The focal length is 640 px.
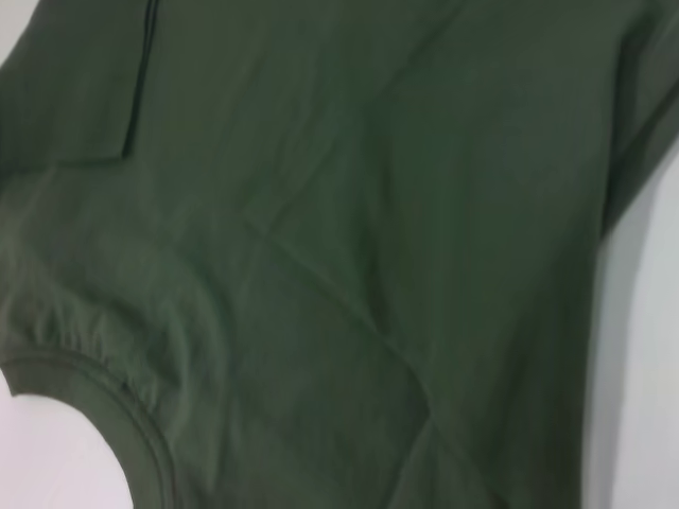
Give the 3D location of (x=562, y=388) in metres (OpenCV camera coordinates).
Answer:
(0.074, 0.045, 0.219)

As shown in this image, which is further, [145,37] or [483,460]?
[145,37]

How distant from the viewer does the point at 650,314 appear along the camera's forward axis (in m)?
0.211

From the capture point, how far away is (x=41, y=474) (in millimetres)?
350

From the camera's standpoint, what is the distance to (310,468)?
256 millimetres

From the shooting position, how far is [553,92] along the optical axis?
243mm

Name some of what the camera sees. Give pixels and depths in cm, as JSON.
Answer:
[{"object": "ribbed neckline", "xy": [117, 402], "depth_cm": 32.8}]

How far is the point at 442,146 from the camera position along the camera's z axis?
0.867 feet

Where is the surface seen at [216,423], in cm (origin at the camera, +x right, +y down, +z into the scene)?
(-5.7, 7.4, 28.8)

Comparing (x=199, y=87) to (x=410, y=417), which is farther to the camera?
(x=199, y=87)

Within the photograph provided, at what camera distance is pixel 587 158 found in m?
0.227

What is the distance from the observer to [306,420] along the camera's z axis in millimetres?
263

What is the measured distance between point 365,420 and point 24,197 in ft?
0.964

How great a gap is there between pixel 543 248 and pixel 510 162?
3.7cm

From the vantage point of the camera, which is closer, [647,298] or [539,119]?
[647,298]

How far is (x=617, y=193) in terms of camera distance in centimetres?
22.6

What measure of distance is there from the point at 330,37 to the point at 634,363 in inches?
8.05

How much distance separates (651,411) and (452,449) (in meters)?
0.066
